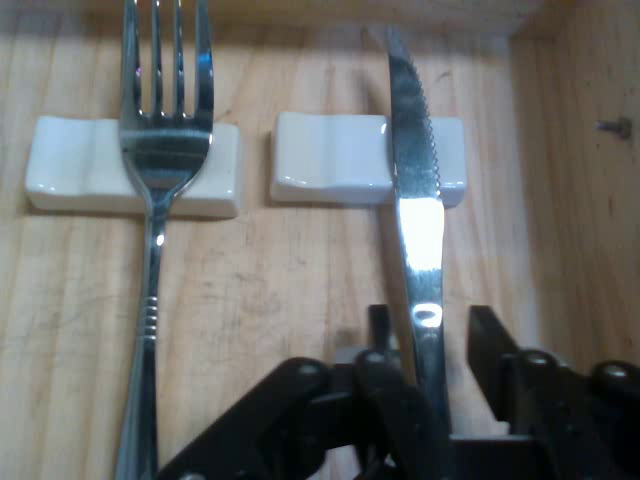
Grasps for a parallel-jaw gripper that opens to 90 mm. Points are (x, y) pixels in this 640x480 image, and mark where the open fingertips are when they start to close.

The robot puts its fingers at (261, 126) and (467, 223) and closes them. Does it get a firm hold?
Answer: Yes

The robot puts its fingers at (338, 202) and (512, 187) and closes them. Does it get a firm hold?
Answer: No

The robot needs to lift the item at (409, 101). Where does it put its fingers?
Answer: [[356, 243], [491, 148]]

